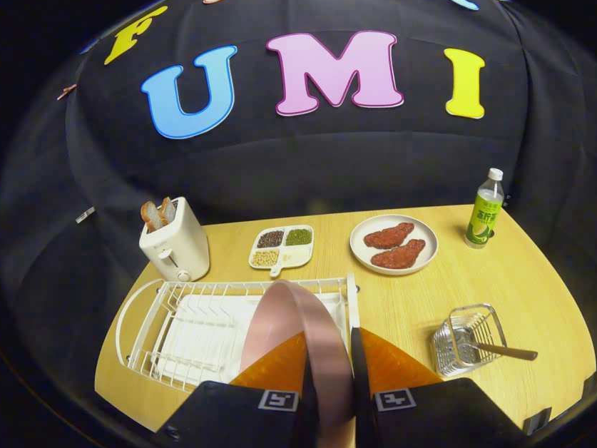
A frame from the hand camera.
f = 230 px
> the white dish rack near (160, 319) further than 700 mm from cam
No.
